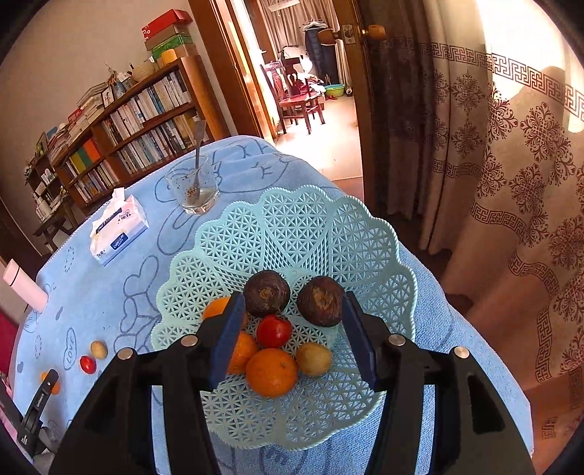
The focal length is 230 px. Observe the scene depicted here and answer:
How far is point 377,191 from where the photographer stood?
29.53 inches

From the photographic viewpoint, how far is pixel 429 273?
0.544 feet

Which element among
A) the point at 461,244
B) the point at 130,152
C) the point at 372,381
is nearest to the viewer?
the point at 372,381

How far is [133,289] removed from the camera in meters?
0.26

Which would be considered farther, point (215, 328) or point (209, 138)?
point (209, 138)

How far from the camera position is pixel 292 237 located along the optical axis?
22.3 cm

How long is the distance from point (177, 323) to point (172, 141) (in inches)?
51.36

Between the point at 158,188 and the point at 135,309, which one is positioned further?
the point at 158,188

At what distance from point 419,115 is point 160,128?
4.394 feet

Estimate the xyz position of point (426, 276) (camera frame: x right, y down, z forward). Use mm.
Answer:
(112, 32, 163)

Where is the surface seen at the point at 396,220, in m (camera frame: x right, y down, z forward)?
(0.545, -0.088, 1.095)

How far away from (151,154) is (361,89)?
130.0cm

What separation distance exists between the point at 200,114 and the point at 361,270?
1128 mm

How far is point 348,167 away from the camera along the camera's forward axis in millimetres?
1764

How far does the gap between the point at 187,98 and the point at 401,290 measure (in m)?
1.29

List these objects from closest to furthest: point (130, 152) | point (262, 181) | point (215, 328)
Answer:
point (215, 328), point (262, 181), point (130, 152)

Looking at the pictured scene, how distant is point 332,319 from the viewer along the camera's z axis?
16.2 cm

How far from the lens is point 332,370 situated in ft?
0.48

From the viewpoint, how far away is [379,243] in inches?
6.19

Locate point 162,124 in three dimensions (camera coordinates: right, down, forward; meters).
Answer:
(-0.755, -0.660, 1.049)

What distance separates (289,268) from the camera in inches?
8.74

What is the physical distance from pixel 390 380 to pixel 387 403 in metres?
0.01

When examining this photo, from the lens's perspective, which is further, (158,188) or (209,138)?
(209,138)
